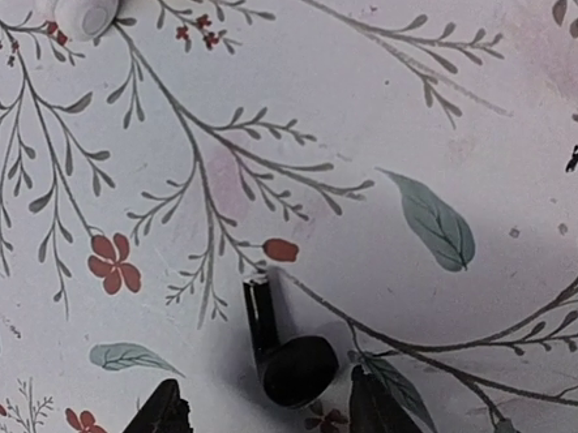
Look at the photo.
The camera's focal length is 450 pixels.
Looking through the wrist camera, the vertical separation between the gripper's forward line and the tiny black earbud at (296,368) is 0.6 centimetres up.
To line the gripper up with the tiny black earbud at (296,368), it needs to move 0.6 centimetres right.
